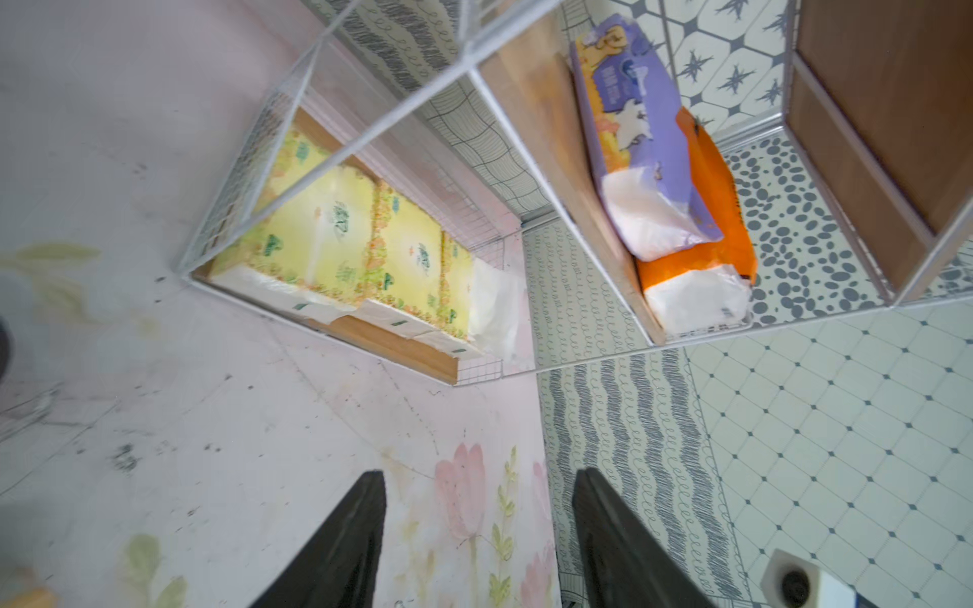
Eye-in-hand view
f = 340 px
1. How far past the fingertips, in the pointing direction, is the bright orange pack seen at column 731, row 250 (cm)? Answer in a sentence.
The fingertips would draw even with the bright orange pack seen at column 731, row 250 after a forward move of 16.3cm.
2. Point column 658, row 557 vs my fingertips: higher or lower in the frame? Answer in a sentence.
Point column 658, row 557 is lower in the frame.
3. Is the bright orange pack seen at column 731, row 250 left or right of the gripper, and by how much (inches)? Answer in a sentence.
Centering the tool tip on the bright orange pack seen at column 731, row 250 calls for a sideways translation of 6.9in right.
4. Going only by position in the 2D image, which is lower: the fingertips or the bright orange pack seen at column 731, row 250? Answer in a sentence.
In the 2D image, the fingertips appear lower than the bright orange pack seen at column 731, row 250.
